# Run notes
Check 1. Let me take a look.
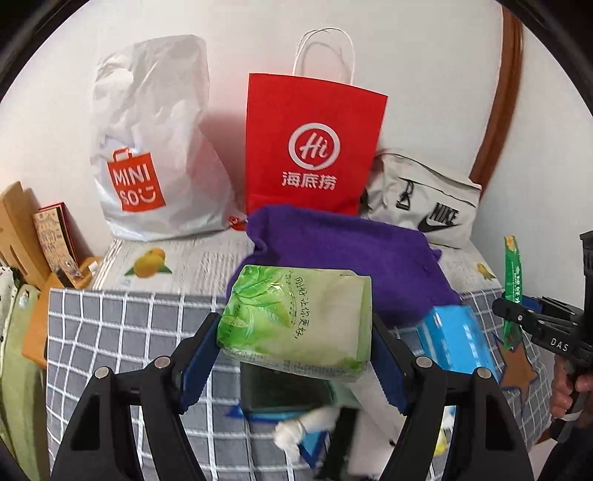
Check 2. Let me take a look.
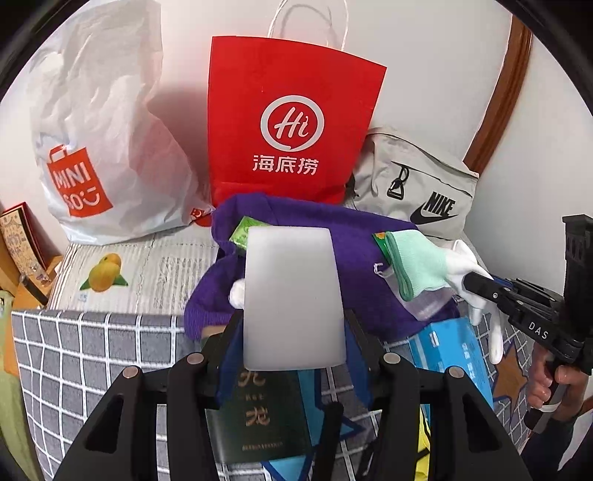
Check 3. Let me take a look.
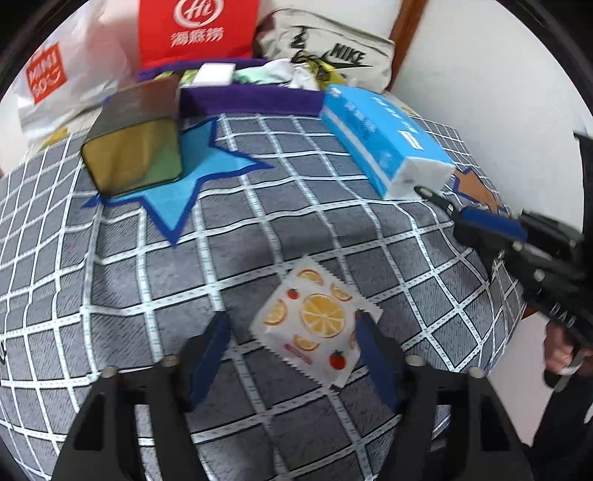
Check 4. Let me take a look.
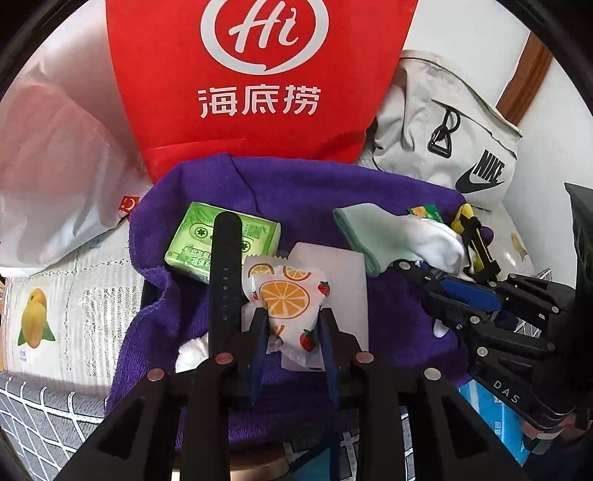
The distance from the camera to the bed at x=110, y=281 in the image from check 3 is 110 mm.
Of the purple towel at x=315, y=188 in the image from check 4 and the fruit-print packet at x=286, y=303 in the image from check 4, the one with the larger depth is the purple towel.
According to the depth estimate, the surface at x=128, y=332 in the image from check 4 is 101 mm from the camera.
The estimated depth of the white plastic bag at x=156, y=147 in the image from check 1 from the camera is 227 mm.
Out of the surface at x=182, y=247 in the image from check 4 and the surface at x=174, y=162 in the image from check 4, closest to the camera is the surface at x=182, y=247 in the image from check 4.
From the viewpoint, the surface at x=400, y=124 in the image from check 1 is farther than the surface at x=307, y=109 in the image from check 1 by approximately 144 mm.
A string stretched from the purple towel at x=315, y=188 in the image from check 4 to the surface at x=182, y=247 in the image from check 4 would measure 131 mm.
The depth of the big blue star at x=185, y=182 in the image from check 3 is 164 mm.
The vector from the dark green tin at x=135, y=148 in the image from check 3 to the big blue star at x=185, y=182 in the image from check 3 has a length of 53 mm.
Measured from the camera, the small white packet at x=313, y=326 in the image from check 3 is 125 mm away.
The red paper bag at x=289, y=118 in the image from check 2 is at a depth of 258 mm.
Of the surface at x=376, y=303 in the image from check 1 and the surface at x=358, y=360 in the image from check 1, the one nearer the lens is the surface at x=358, y=360 in the image from check 1.
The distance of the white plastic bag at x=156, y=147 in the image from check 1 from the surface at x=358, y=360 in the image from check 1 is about 306 mm.
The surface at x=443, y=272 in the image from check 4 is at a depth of 177 mm.
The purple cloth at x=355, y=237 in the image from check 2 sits 374 mm from the camera.
